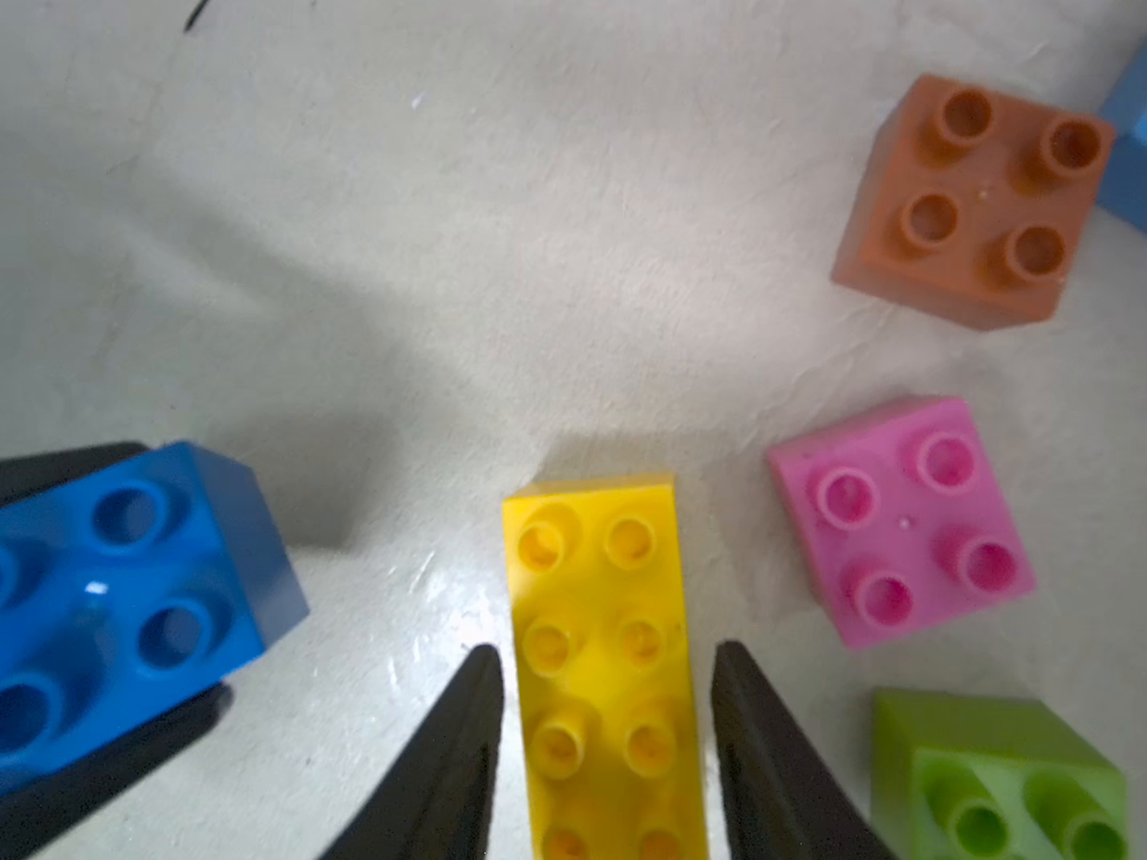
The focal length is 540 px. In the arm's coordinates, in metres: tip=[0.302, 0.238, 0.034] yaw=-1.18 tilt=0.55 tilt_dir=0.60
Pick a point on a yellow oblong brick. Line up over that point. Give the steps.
Yellow oblong brick: at (601, 565)
Going straight down, the gripper lands at: (610, 683)
Error right in the image ≈ -0.001 m
Error up in the image ≈ 0.019 m
Image right, in the arm's axes = (cos(yaw), sin(yaw)) = (cos(-1.18), sin(-1.18)) = (0.381, -0.925)
Image up, in the arm's axes = (-sin(yaw), cos(yaw)) = (0.925, 0.381)
Move = error right · image right + error up · image up = -0.001 · (0.381, -0.925) + 0.019 · (0.925, 0.381) = (0.017, 0.008) m
Goal = tip + move = (0.302, 0.238) + (0.017, 0.008) = (0.319, 0.246) m
Distance to move = √(0.017² + 0.008²) = 0.019 m
Lined up before the move (within 0.02 m)? 0.019 < 0.02, so yes
